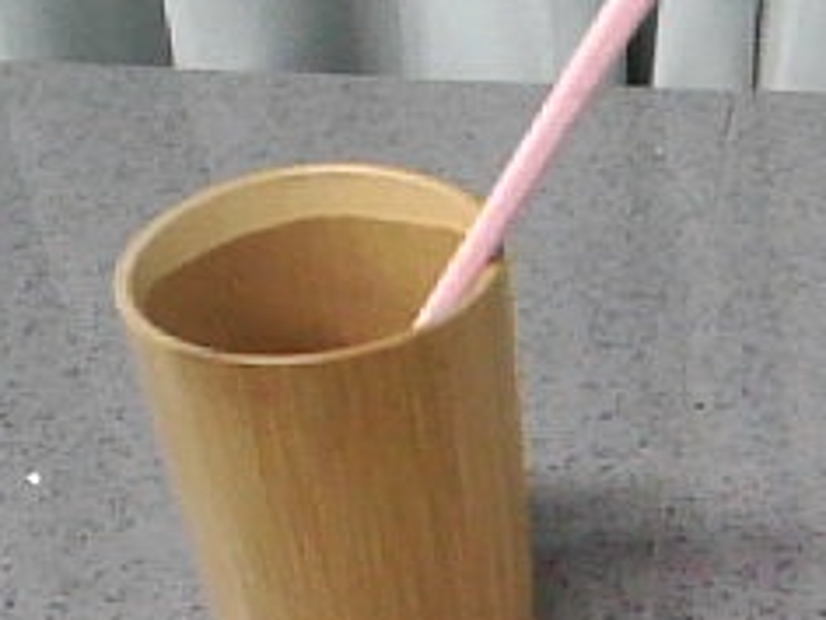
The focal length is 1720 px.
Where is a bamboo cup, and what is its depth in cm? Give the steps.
Pixel: (341, 439)
Opposite edges: (188, 515), (520, 417)
Size in the image = sqrt((520 - 188)^2 + (515 - 417)^2) = 346 px
Actual size ≈ 7.6 cm
Depth = focal length * actual size / size in the image = 1720 * 7.6 / 346 = 37.8 cm
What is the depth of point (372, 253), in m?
0.41
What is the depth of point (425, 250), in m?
0.40
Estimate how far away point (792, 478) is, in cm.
51.5
